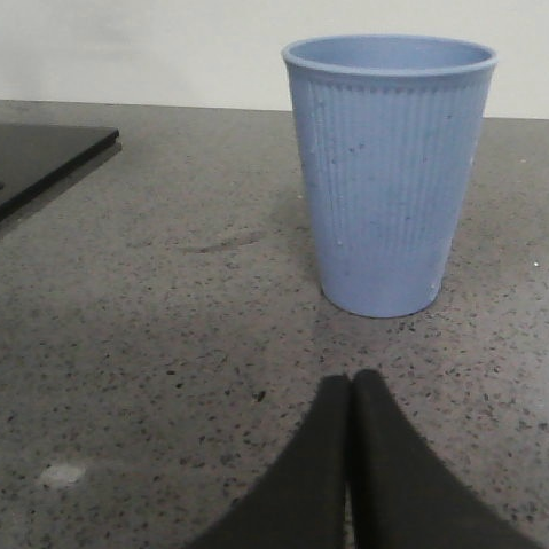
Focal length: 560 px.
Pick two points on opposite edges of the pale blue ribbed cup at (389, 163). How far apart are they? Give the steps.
Real span ~ 12.7 cm
Endpoints: (389, 34), (389, 318)
Span in pixels = 318 - 34 = 284 px
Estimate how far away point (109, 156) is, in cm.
42.9
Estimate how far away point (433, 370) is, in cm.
22.1
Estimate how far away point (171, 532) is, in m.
0.16
